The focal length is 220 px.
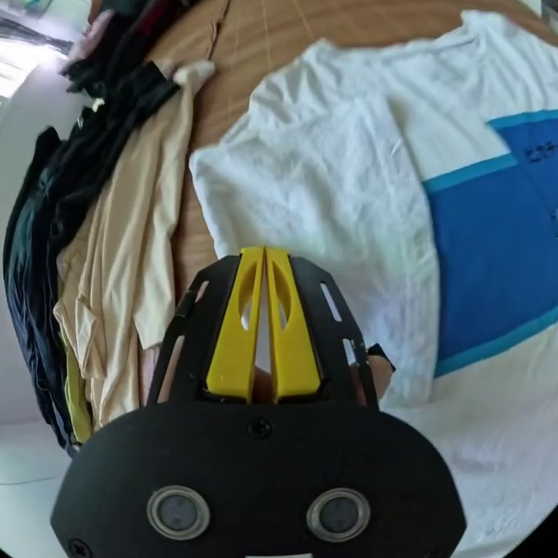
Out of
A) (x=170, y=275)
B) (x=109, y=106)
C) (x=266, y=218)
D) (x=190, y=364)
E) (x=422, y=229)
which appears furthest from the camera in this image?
(x=109, y=106)

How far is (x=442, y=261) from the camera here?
152mm

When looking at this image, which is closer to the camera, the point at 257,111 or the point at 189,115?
the point at 257,111

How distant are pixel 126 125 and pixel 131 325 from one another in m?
0.329

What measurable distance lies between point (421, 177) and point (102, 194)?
442 mm

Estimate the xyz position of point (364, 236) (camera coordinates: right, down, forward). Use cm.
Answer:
(7.1, -3.4, 17.6)

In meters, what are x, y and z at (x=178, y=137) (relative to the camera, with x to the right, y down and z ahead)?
(-0.151, -0.214, 0.271)

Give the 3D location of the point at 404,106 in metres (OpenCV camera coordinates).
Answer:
(0.135, -0.172, 0.164)

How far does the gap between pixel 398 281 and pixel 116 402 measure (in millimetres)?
470

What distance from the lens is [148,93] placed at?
328mm

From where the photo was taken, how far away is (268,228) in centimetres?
20.4

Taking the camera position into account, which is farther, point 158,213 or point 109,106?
point 109,106

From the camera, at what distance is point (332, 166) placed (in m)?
0.193

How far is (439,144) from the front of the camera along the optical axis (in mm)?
151

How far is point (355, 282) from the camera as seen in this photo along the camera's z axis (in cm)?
17.6

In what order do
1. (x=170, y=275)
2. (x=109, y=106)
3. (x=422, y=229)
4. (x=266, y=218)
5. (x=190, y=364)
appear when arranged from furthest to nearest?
(x=109, y=106) → (x=170, y=275) → (x=266, y=218) → (x=422, y=229) → (x=190, y=364)

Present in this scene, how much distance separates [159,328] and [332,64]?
1.331 ft

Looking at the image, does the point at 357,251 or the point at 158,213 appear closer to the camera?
the point at 357,251

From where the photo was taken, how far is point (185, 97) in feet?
0.865

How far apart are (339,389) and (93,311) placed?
0.395 metres

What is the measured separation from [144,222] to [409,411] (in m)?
0.389

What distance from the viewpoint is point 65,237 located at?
0.895 ft

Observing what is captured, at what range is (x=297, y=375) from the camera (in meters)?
0.068
